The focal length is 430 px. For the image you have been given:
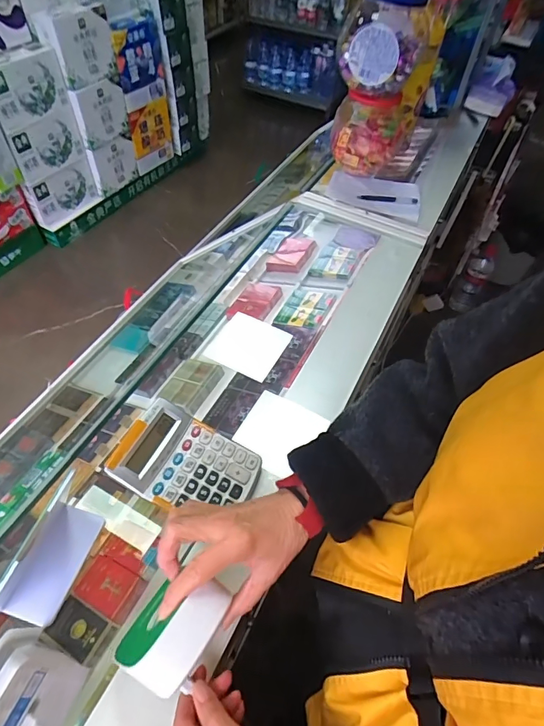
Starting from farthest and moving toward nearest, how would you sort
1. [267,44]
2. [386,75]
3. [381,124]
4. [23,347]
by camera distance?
1. [267,44]
2. [23,347]
3. [381,124]
4. [386,75]

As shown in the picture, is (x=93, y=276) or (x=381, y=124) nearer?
(x=381, y=124)

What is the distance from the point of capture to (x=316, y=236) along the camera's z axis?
0.95 meters

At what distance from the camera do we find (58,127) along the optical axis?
1.65m

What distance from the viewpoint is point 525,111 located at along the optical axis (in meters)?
1.20

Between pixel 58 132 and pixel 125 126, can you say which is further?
pixel 125 126

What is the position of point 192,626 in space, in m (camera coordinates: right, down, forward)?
(-0.066, 0.216, 0.353)

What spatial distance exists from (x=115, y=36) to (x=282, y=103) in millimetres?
1171

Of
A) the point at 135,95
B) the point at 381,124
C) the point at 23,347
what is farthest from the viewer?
the point at 135,95

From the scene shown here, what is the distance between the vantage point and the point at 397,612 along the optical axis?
0.35m

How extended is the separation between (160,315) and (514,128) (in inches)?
44.14

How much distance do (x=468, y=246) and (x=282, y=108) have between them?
5.330 ft

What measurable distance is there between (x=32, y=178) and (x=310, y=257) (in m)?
1.32

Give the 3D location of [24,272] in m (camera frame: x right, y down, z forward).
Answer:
(-1.020, -0.373, 1.768)

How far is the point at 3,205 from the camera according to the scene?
1.67m

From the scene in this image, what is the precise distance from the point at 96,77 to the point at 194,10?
558 millimetres

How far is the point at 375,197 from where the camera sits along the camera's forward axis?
83.7 centimetres

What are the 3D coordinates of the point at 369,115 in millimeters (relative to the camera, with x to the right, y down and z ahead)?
(182, -461, 799)

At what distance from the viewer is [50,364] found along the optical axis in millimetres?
1583

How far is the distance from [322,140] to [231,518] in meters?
1.44

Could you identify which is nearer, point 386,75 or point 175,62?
point 386,75

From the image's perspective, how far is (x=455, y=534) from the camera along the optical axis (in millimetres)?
250

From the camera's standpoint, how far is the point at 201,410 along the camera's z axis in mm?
776
